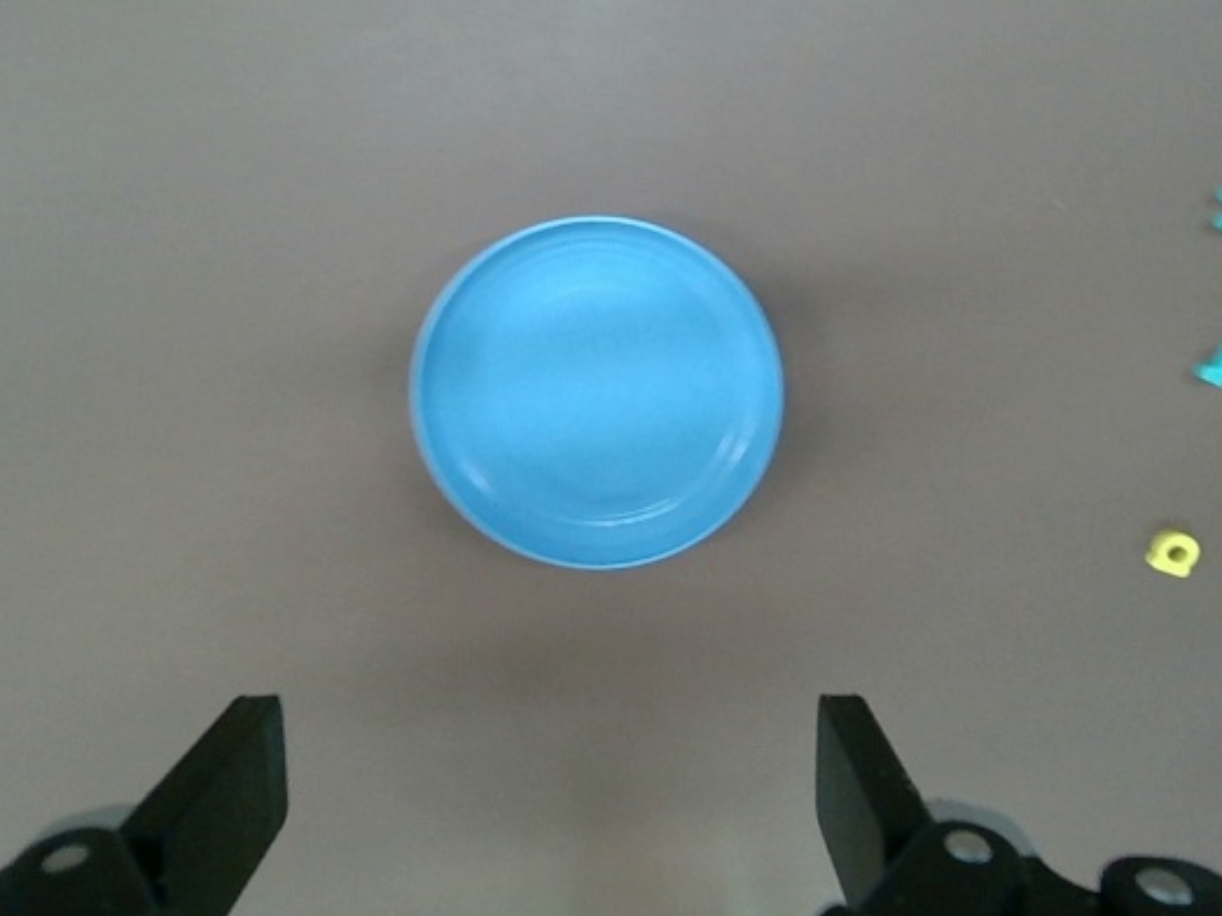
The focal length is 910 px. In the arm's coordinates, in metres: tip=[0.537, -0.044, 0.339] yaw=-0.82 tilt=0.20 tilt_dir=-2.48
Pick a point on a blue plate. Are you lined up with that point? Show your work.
Blue plate: pixel (599, 379)
Going straight down, the gripper lands at: (601, 307)
Offset right in the picture ≈ -0.001 m
Offset up in the picture ≈ -0.040 m
Picture right, in the arm's axes = (cos(yaw), sin(yaw)) = (cos(-0.82), sin(-0.82)) = (0.682, -0.731)
Picture up, in the arm's axes = (-sin(yaw), cos(yaw)) = (0.731, 0.682)
Move = offset right × picture right + offset up × picture up = -0.001 × (0.682, -0.731) + (-0.040) × (0.731, 0.682) = (-0.030, -0.027) m
Goal = tip + move = (0.537, -0.044) + (-0.030, -0.027) = (0.507, -0.071) m
Length of the move = √((-0.030)² + (-0.027)²) = 0.040 m
Lined up (within 0.02 m)? 0.040 ≥ 0.02, so no
